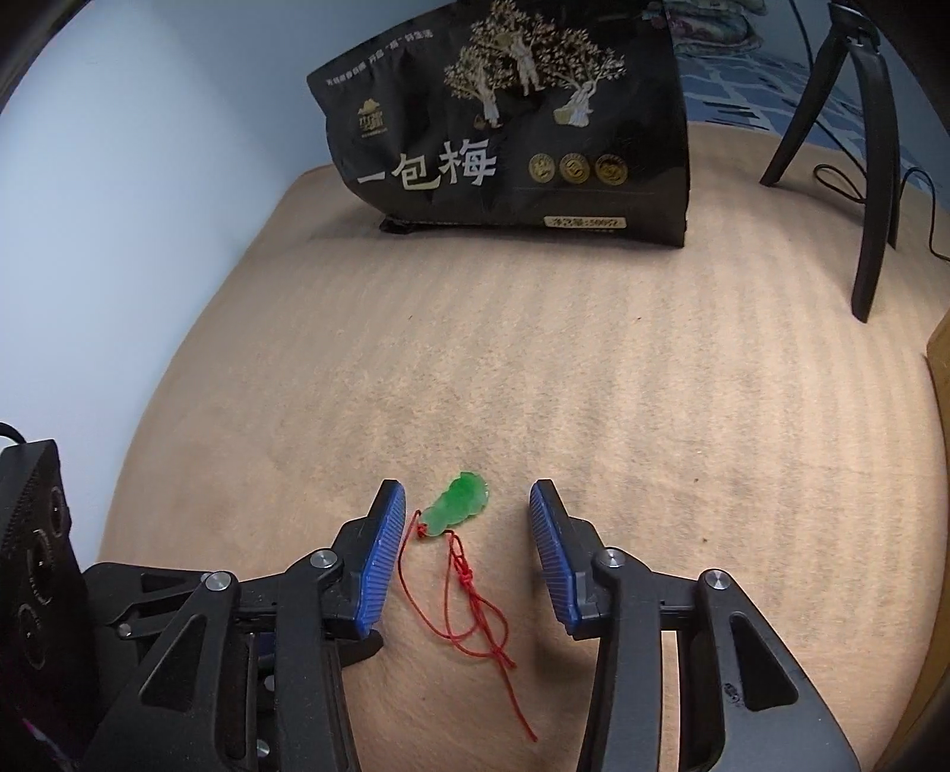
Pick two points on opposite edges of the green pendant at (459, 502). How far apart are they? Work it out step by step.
Physical size ≈ 3.1 cm
Endpoints: (427, 535), (483, 479)
Size in the image = √((483 - 427)² + (535 - 479)²) = 79 px
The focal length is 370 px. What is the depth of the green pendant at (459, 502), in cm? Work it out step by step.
Distance = focal length · physical size / size in the image = 370 · 3.1 / 79 = 14.5 cm
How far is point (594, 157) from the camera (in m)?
0.142
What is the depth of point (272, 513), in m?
0.167
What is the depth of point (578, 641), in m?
0.096
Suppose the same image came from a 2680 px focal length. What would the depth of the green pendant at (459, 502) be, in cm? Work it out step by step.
Distance = focal length · physical size / size in the image = 2680 · 3.1 / 79 = 105.2 cm
